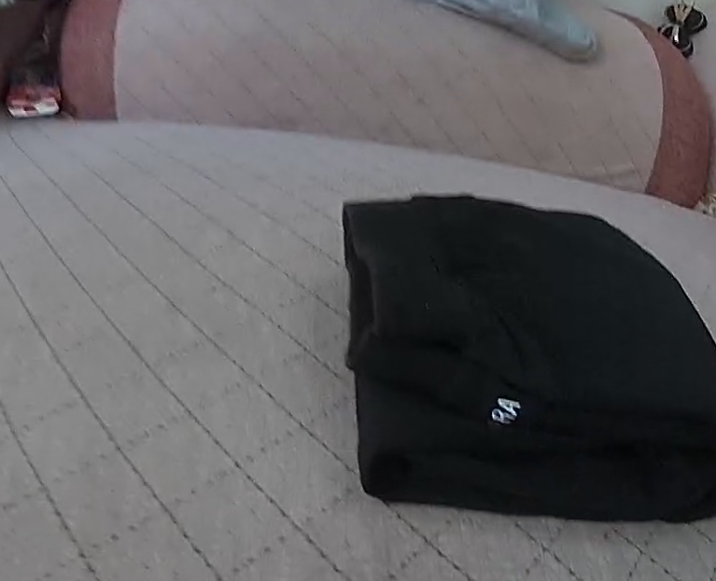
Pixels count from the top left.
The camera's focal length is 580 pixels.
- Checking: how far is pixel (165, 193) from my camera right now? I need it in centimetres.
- Looks like 39.7 cm.
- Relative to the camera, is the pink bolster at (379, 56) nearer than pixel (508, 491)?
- no
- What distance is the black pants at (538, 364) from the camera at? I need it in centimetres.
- That's 19.9 cm.
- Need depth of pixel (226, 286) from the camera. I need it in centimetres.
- Roughly 30.3 cm.
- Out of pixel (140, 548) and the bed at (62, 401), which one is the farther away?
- I think the bed at (62, 401).
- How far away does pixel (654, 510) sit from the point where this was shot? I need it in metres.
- Roughly 0.197 m.
